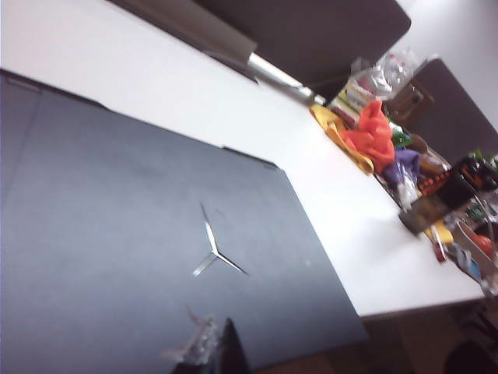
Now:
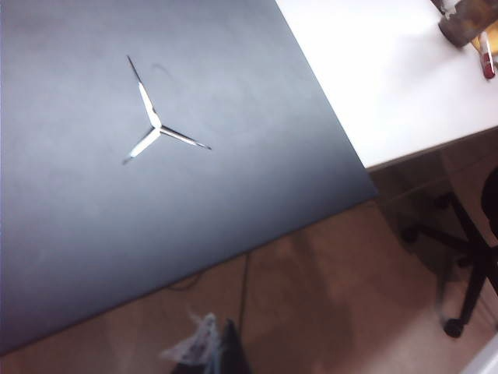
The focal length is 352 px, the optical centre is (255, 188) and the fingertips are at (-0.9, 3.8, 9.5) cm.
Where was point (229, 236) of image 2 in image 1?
[261, 347]
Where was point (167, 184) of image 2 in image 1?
[220, 296]
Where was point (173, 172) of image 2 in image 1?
[224, 288]
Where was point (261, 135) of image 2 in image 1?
[283, 272]
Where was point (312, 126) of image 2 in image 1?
[317, 271]
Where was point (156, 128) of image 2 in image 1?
[214, 253]
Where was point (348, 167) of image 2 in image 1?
[345, 309]
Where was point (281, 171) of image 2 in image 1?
[297, 301]
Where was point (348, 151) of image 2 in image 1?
[343, 296]
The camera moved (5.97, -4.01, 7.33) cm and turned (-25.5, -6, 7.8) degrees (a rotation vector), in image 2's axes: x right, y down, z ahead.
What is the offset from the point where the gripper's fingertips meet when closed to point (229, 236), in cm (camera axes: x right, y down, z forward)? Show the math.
Same point in image 1: (261, 347)
Lens distortion: small
Without the rotation = (261, 347) rotated by (25.5, 6, -7.8) degrees = (306, 177)
Shift in x = 306 - 229 = 77 px
Pixels from centre = 306 - 255 = 51 px
Depth = (focal length * move right - pixels from centre * move ahead) / shift = (352 * 5.97 - 51 * 7.33) / 77 = (2101.44 - 373.83) / 77 = 1727.61 / 77 = 22.4 cm
Right of the camera = (x - centre x) * depth / focal length = (229 - 255) * 22.4 / 352 = -1.7 cm
Down from the camera = (y - centre y) * depth / focal length = (236 - 188) * 22.4 / 352 = 3.1 cm
Offset = (right, down, depth) - fingertips = (-1.7, 3.1, 22.4) - (-0.9, 3.8, 9.5) = (-0.8, -0.7, 12.9) cm
Between the fingers? no
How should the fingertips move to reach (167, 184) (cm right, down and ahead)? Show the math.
Same point in image 1: (220, 296)
Lens distortion: small
Without the rotation = (220, 296) rotated by (25.5, 6, -7.8) degrees = (262, 137)
Shift in x = 262 - 167 = 95 px
Pixels from centre = 262 - 255 = 7 px
Depth = (focal length * move right - pixels from centre * move ahead) / shift = (352 * 5.97 - 7 * 7.33) / 95 = (2101.44 - 51.31) / 95 = 2050.13 / 95 = 21.6 cm
Right of the camera = (x - centre x) * depth / focal length = (167 - 255) * 21.6 / 352 = -5.4 cm
Down from the camera = (y - centre y) * depth / focal length = (184 - 188) * 21.6 / 352 = -0.2 cm
Offset = (right, down, depth) - fingertips = (-5.4, -0.2, 21.6) - (-0.9, 3.8, 9.5) = (-4.5, -4.0, 12.1) cm
Between the fingers? no
